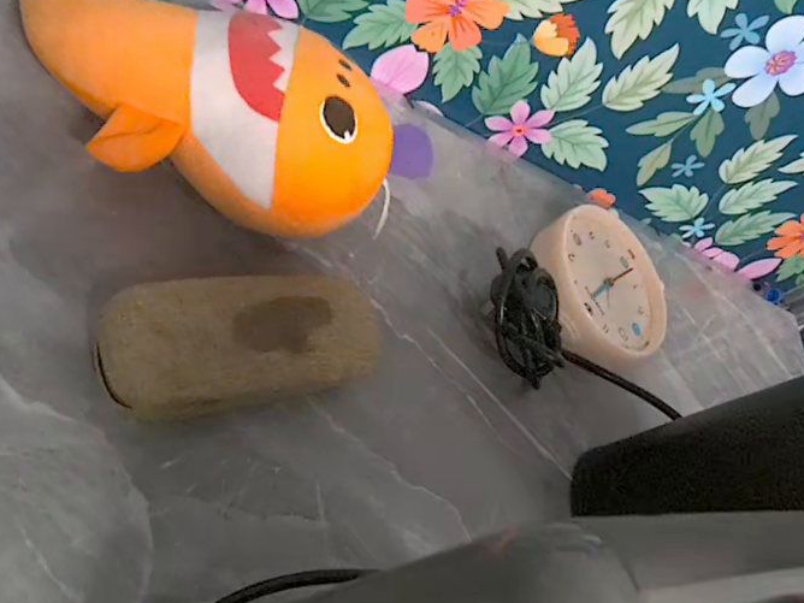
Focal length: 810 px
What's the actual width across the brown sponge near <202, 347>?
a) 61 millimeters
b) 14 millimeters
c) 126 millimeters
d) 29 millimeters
a)
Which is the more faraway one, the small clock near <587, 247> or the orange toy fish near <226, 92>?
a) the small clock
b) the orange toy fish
a)
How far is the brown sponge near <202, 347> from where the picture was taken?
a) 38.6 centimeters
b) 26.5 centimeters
a)
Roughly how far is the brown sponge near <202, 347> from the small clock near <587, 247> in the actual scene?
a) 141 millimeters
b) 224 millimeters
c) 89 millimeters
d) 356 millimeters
d)
